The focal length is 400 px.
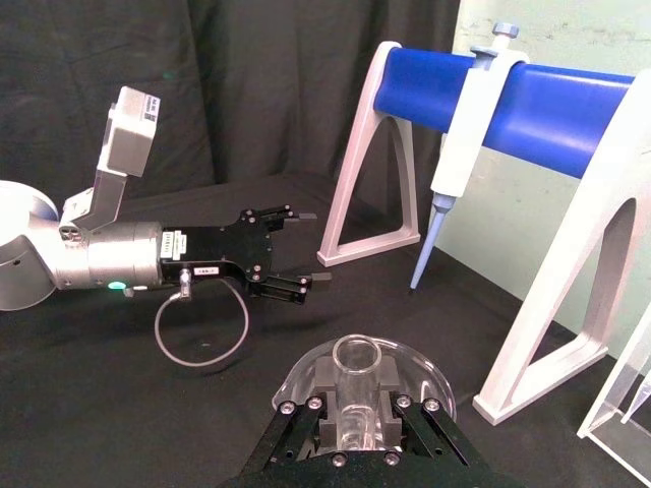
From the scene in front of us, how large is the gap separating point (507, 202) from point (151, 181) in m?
0.696

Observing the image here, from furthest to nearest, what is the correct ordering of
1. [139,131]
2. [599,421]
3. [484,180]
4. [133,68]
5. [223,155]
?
[484,180] → [223,155] → [133,68] → [599,421] → [139,131]

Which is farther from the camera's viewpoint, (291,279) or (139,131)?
(291,279)

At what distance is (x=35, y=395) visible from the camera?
1.158 ft

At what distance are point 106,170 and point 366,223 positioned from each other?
1.483 ft

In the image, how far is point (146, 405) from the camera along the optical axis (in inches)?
13.71

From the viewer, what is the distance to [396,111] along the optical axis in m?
0.437

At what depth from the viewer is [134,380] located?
369 mm

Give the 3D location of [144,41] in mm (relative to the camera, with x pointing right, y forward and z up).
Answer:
(-277, 612, 315)

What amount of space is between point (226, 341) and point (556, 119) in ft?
1.167

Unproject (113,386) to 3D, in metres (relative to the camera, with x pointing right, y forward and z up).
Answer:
(-0.193, 0.363, -0.130)

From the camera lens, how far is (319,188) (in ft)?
2.557

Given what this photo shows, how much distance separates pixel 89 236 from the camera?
0.313 metres

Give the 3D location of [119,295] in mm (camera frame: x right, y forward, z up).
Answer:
(-246, 479, -61)

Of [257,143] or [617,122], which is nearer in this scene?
[617,122]

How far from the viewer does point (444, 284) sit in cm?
51.8

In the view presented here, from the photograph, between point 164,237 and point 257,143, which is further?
point 257,143

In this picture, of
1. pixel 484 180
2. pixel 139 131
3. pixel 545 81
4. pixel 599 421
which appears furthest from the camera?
pixel 484 180

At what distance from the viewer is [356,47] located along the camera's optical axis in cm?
75.9

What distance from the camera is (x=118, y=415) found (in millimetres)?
339

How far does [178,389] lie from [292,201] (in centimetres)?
42.7

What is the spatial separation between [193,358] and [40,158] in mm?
483

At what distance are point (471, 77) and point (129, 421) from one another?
397 mm
